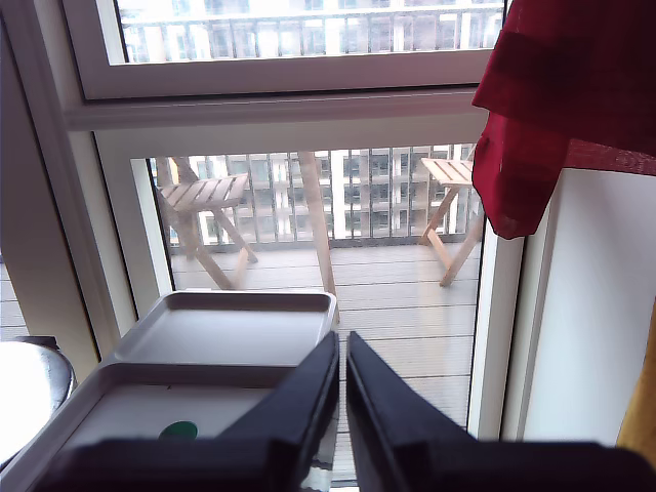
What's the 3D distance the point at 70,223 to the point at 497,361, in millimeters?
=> 775 millimeters
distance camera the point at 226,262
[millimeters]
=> 823 millimeters
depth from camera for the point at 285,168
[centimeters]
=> 75.2 centimeters
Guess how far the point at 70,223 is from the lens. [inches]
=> 27.2 inches
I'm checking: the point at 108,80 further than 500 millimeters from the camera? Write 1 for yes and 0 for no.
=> 1
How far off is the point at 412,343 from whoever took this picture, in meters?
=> 0.920 meters
